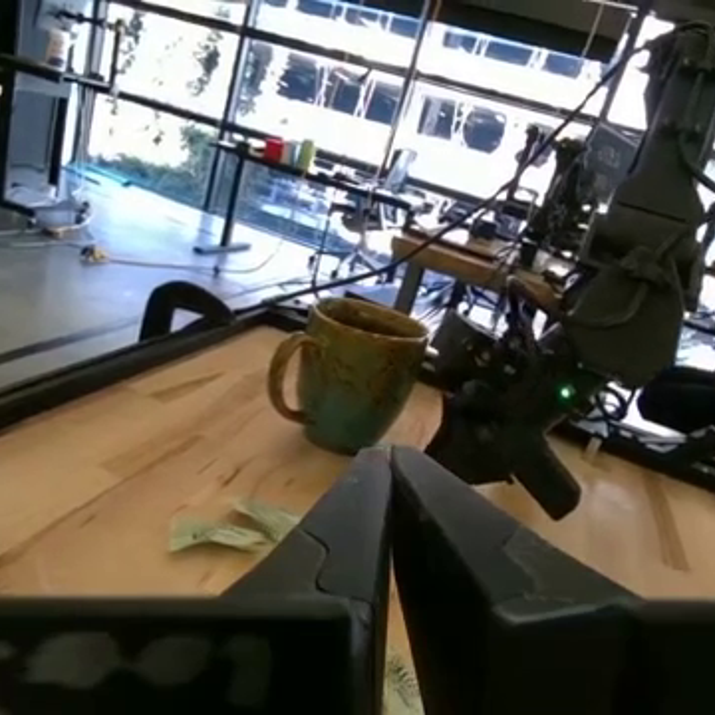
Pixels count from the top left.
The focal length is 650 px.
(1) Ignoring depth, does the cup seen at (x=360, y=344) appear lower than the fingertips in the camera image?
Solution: No.
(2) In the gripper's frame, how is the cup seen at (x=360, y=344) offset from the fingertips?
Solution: Right: 0.7 cm, down: 10.0 cm, forward: 37.7 cm.
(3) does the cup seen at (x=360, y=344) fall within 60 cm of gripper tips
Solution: Yes.
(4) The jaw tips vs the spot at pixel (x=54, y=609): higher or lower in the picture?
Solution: Higher.
